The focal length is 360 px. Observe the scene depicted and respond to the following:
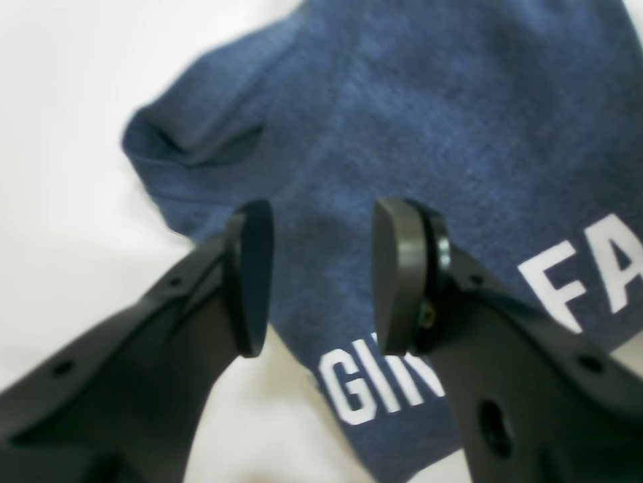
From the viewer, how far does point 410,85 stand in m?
0.20

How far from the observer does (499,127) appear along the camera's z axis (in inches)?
7.86

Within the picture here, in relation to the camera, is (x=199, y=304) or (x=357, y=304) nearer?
(x=199, y=304)

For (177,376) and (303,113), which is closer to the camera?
(177,376)

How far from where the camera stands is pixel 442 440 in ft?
0.69

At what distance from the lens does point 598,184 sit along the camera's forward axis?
0.615ft

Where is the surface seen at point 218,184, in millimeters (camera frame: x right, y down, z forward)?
(-66, -36, 235)

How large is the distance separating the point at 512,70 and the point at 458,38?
3.4 cm

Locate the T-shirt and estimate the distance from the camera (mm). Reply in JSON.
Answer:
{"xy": [432, 127], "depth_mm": 204}

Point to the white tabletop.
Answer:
(11, 135)

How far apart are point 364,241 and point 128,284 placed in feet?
0.57

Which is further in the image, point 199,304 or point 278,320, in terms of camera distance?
point 278,320

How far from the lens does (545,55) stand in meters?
0.19

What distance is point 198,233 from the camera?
239 mm

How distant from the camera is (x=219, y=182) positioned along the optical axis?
235 mm

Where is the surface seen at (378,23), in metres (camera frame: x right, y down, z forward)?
(0.032, -0.123, 0.204)

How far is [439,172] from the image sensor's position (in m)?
0.20

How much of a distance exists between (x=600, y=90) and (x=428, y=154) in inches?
3.67

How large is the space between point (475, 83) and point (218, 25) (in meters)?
0.17
